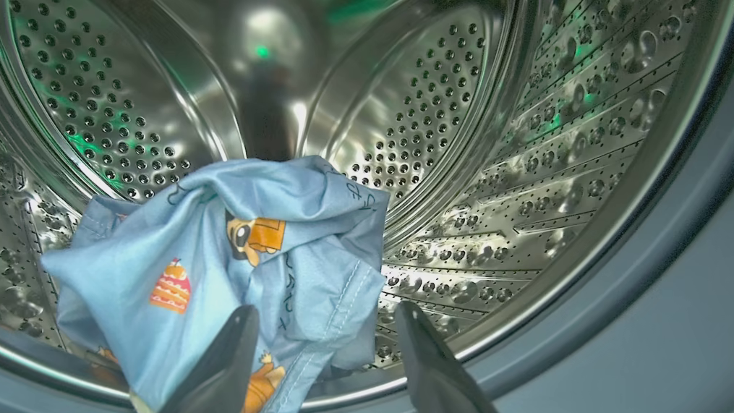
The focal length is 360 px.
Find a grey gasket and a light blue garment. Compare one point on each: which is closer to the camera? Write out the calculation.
Grey gasket: at (706, 345), depth: about 10.4 cm
Light blue garment: at (215, 288), depth: about 12.7 cm
Depths: 10.4 < 12.7
Closer to the camera: grey gasket
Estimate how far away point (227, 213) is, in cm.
13.3
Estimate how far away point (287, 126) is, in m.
0.356
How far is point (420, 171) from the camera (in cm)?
38.6
